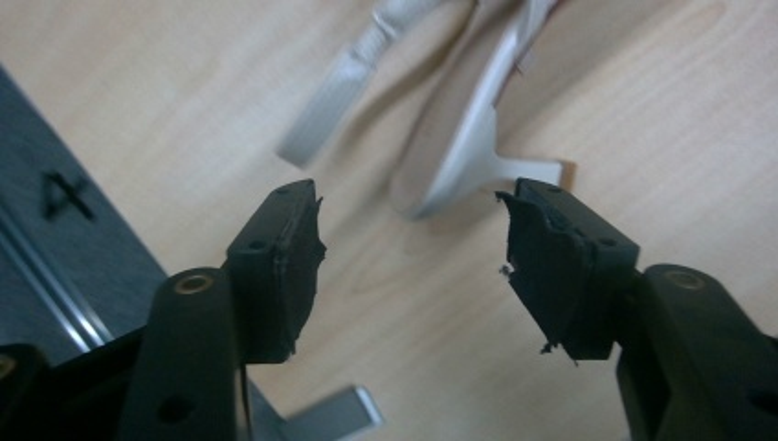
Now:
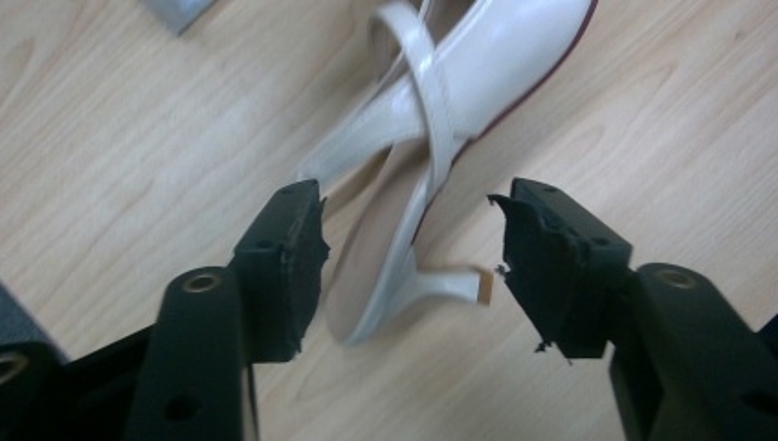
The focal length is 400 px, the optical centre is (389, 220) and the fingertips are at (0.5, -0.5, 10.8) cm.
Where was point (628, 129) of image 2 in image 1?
[757, 6]
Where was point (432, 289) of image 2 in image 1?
[509, 173]
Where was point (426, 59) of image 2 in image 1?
out of view
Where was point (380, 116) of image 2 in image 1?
out of view
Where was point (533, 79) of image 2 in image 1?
out of view
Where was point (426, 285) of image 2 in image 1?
[503, 169]
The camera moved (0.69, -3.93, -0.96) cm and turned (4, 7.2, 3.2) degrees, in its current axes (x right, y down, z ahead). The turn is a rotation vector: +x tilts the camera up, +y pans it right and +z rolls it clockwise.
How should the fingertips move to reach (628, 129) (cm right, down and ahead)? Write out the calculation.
In image 1: (757, 6)
Lens distortion: small
Corrected for the turn = (757, 6) rotated by (-4, -7.2, -3.2) degrees = (654, 42)
Shift in y = 42 - 129 = -87 px
Pixels from centre = 42 - 220 = -178 px
Depth = (focal length * move down - pixels from centre * move ahead) / shift = (400 * (-3.93) - (-178) * (-0.96)) / (-87) = (-1572 - 170.88) / (-87) = -1742.88 / (-87) = 20.0 cm
Right of the camera: about 12.1 cm
Down from the camera: about -4.6 cm
From the fingertips = (right, down, depth) - fingertips = (12.1, -4.6, 20.0) - (0.5, -0.5, 10.8) = (11.6, -4.1, 9.2) cm
Between the fingers? no
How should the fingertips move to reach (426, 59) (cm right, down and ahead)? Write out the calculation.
In image 1: out of view, so can't triangulate
Depth by eye: about 12.2 cm
Right of the camera = (x - centre x) * depth / focal length = (426 - 389) * 12.2 / 400 = 1.1 cm
Down from the camera = (y - centre y) * depth / focal length = (59 - 220) * 12.2 / 400 = -4.9 cm
From the fingertips = (right, down, depth) - fingertips = (1.1, -4.9, 12.2) - (0.5, -0.5, 10.8) = (0.6, -4.4, 1.4) cm
Between the fingers? no
